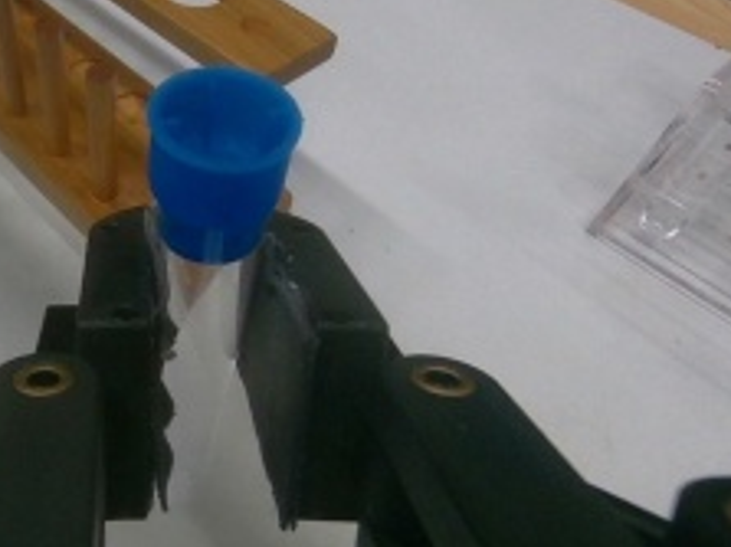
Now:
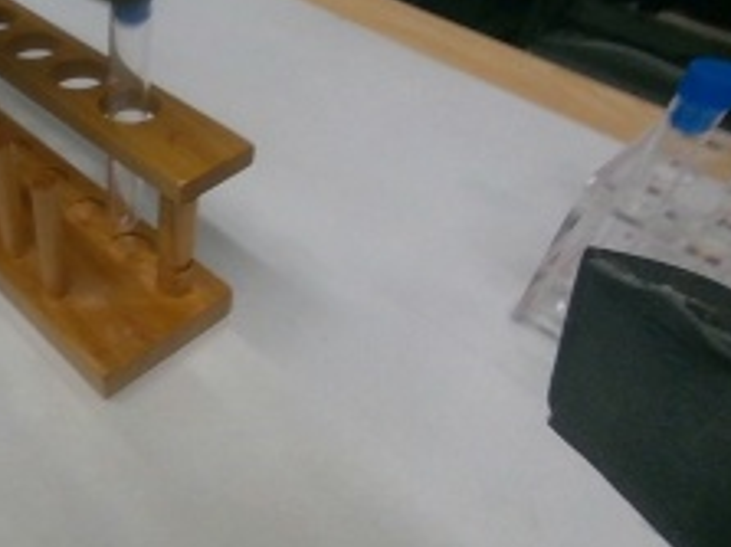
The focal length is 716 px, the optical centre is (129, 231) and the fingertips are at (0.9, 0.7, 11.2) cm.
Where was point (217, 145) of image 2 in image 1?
[298, 35]
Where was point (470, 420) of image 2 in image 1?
[542, 338]
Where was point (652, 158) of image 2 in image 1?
out of view
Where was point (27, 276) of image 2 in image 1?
[72, 176]
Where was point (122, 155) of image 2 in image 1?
[188, 43]
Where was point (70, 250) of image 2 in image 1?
[118, 149]
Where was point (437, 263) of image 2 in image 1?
[507, 170]
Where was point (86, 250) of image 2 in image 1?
[134, 149]
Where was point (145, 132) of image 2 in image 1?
[215, 18]
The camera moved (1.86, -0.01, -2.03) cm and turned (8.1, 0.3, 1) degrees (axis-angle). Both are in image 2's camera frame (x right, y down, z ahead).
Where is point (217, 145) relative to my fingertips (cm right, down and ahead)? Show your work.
Match in image 1: (298, 35)
Lens distortion: small
Corrected for the turn = (298, 35) rotated by (-8.1, -0.3, -1) degrees = (287, 138)
Disparity in x = 287 - 217 = 70 px
Pixels from centre = 287 - 129 = 158 px
Depth = (focal length · move right - pixels from centre · move ahead) / disparity = (716 · 1.86 - 158 · (-2.03)) / 70 = (1331.76 - (-320.74)) / 70 = 1652.5 / 70 = 23.6 cm
Right of the camera = (x - centre x) · depth / focal length = (217 - 129) · 23.6 / 716 = 2.9 cm
Down from the camera = (y - centre y) · depth / focal length = (145 - 231) · 23.6 / 716 = -2.8 cm
From the fingertips = (right, down, depth) - fingertips = (2.9, -2.8, 23.6) - (0.9, 0.7, 11.2) = (2.0, -3.5, 12.4) cm
Between the fingers? no
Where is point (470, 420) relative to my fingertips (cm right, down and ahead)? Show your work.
Match in image 1: (542, 338)
Lens distortion: small
Corrected for the turn = (542, 338) rotated by (-8.1, -0.3, -1) degrees = (553, 436)
Disparity in x = 553 - 470 = 83 px
Pixels from centre = 553 - 129 = 424 px
Depth = (focal length · move right - pixels from centre · move ahead) / disparity = (716 · 1.86 - 424 · (-2.03)) / 83 = (1331.76 - (-860.72)) / 83 = 2192.48 / 83 = 26.4 cm
Right of the camera ≈ 12.7 cm
Down from the camera ≈ 7.1 cm
From the fingertips = (right, down, depth) - fingertips = (12.7, 7.1, 26.4) - (0.9, 0.7, 11.2) = (11.8, 6.4, 15.2) cm
Between the fingers? no
